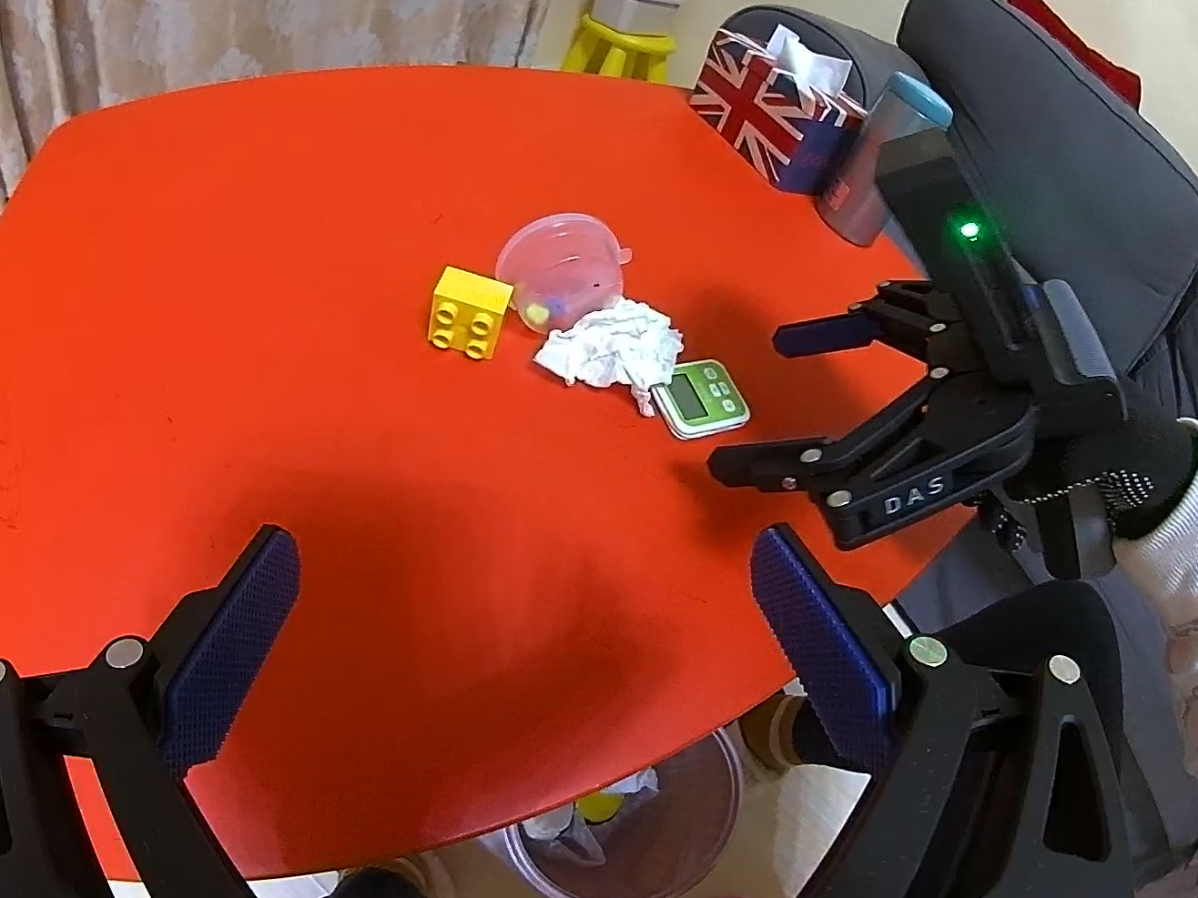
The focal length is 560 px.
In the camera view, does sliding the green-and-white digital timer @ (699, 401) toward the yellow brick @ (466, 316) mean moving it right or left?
left
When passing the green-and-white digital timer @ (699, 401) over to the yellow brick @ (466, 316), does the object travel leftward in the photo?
yes
